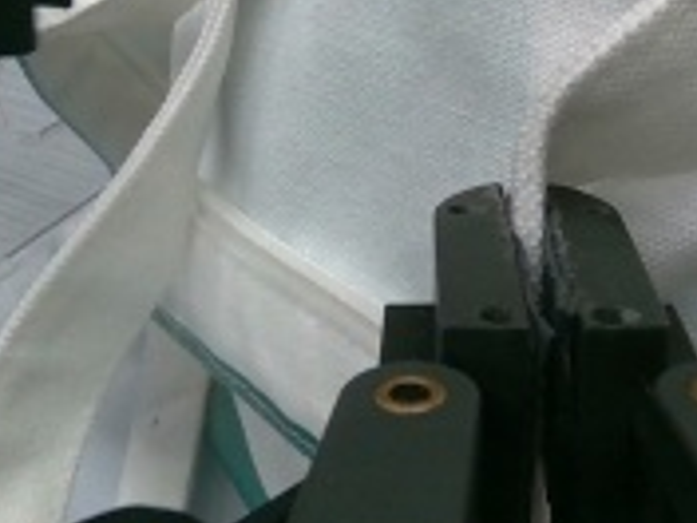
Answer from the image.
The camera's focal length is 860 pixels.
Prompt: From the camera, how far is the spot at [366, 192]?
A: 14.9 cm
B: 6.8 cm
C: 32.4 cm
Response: A

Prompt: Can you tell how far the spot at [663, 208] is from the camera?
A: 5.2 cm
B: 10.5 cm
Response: B

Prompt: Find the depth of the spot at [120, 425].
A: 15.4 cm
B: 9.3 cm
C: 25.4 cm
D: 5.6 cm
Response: C

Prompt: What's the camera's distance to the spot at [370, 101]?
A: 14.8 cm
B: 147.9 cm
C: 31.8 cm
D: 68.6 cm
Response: A

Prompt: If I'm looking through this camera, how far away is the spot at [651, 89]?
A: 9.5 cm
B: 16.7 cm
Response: A

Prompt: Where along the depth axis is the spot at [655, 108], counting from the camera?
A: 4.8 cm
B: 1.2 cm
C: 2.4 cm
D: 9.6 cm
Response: D

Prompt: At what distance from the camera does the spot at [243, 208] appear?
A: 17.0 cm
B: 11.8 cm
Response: A

